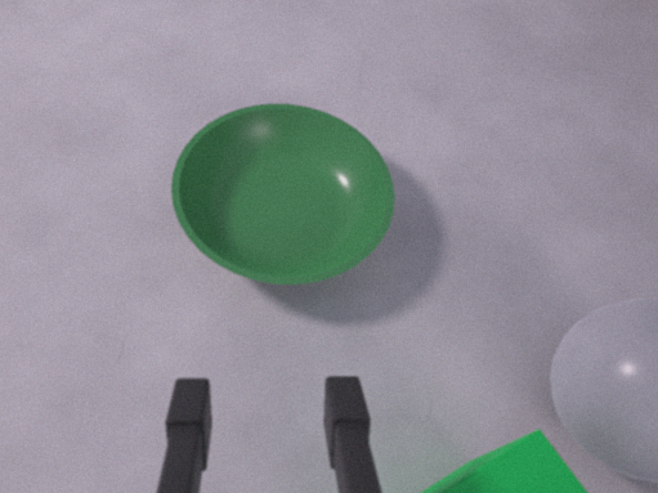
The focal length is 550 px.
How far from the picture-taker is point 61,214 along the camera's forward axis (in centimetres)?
21.6

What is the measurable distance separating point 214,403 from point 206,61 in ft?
0.56

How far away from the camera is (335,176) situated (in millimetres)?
239

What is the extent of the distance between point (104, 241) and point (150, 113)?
0.231ft

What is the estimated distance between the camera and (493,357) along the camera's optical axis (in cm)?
21.3

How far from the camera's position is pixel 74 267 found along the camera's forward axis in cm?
20.5

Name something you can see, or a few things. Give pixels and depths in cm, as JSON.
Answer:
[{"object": "bowl", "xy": [282, 193], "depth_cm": 23.3}]

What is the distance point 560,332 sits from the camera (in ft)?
0.73

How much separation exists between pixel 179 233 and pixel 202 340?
4.8cm

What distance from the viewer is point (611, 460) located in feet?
0.57

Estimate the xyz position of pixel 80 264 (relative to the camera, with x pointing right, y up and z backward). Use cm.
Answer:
(-9.7, -0.7, -20.6)

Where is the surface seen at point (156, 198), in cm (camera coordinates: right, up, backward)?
(-7.3, 2.0, -22.7)

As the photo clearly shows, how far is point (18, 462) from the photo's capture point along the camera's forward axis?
0.547 feet

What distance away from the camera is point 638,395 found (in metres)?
0.16
